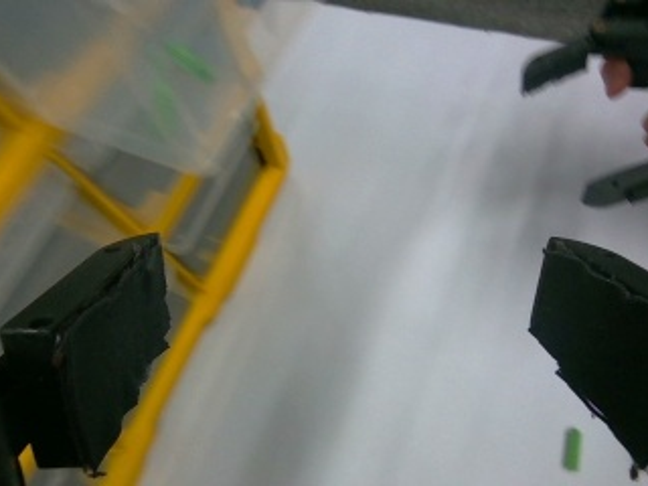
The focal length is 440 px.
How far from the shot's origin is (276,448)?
1.008 ft

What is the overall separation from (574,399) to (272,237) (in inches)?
9.92

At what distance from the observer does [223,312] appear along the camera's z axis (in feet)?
1.159

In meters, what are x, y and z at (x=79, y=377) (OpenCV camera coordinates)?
(-0.036, 0.020, 0.063)

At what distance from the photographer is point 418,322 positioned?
33.4 centimetres

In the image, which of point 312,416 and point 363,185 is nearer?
point 312,416

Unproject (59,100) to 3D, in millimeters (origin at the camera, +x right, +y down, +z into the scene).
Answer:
(-84, -45, 136)

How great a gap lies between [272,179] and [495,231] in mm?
187

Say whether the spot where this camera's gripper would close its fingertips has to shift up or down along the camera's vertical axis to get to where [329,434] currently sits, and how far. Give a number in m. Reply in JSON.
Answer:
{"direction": "down", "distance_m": 0.127}

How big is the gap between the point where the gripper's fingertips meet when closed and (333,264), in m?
0.247

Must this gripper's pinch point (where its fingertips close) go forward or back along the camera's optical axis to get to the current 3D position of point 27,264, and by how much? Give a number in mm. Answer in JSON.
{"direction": "forward", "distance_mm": 70}

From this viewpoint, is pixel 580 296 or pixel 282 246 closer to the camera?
pixel 580 296

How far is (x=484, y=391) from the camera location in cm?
30.9

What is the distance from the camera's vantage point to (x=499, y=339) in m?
0.323

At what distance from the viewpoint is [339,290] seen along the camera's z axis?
1.151 ft

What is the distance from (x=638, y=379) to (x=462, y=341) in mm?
263

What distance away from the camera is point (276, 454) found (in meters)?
0.306

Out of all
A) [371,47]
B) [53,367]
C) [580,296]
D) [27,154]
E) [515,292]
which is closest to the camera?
[53,367]

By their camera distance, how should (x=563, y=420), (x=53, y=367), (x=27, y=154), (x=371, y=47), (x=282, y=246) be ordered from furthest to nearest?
(x=371, y=47) > (x=282, y=246) > (x=563, y=420) > (x=27, y=154) > (x=53, y=367)

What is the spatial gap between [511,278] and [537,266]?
2.3 centimetres

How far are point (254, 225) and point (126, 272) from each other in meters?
0.282

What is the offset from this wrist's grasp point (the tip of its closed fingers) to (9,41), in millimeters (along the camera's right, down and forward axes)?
(-92, -63, 3)

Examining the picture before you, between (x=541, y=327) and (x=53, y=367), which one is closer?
(x=53, y=367)

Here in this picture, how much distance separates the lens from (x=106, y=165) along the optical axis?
0.676 ft

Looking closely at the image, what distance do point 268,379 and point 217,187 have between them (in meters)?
0.147

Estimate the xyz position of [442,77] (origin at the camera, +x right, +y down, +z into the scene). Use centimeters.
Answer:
(11.4, -15.9, 42.7)

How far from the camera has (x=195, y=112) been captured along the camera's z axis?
129 millimetres
